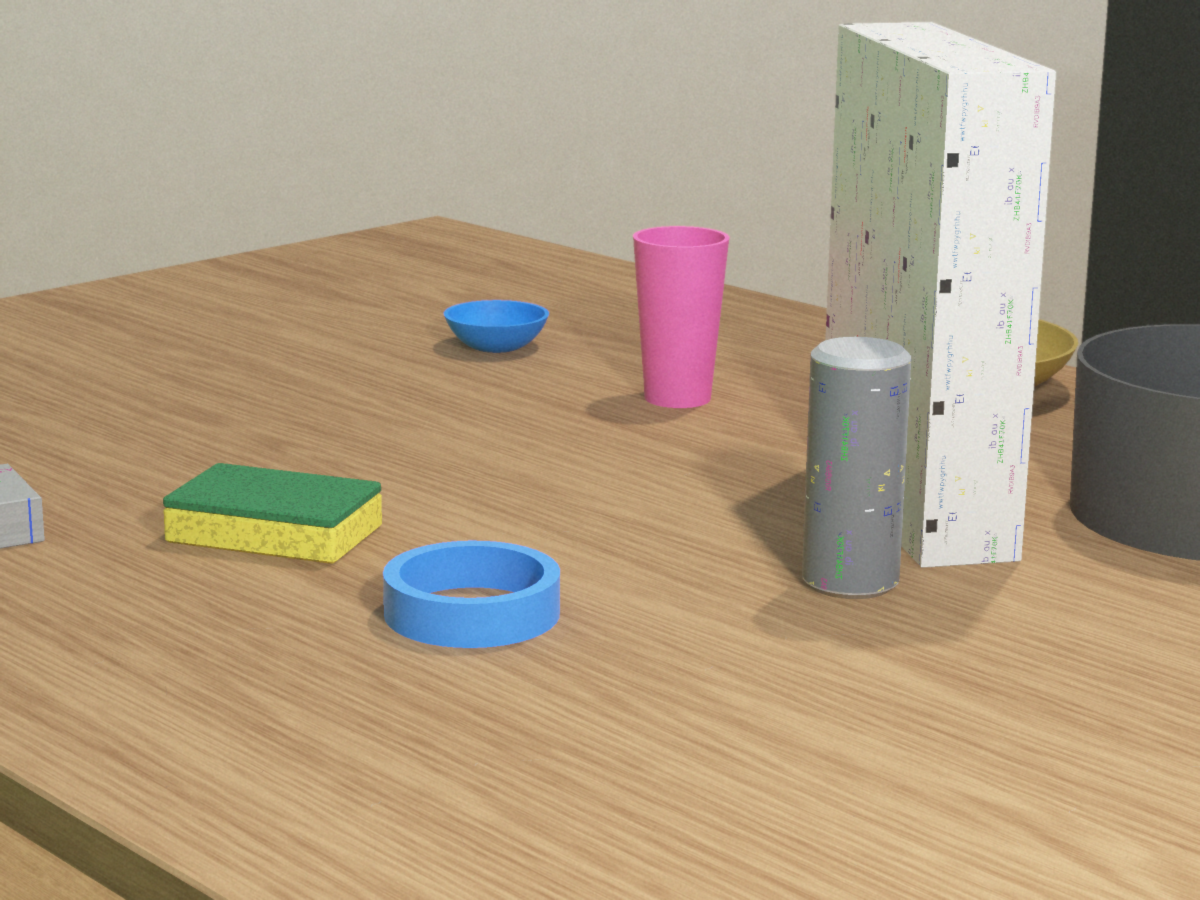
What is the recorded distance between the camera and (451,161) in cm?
426.0

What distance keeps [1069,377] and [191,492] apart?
669 millimetres

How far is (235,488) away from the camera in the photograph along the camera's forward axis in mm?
1327

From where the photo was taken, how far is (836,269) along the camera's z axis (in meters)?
1.417

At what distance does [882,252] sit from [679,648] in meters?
0.288

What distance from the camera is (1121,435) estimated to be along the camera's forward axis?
1317mm

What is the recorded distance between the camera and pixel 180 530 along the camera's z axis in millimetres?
1312

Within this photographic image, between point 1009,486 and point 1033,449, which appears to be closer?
point 1009,486

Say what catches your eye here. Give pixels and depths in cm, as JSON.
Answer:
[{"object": "can", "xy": [855, 466], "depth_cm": 122.0}]

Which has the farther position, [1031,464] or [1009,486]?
[1031,464]

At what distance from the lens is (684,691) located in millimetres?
1129

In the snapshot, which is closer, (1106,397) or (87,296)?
(1106,397)

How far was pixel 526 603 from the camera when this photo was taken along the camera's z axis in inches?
46.53

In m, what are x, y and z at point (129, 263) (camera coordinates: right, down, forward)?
(-0.848, -0.336, 4.177)

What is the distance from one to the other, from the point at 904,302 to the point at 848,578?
166 millimetres

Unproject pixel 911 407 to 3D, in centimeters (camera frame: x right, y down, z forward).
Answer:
(17.4, -2.4, 129.4)

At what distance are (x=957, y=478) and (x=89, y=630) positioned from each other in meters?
0.475

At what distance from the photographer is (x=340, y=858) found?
3.159ft
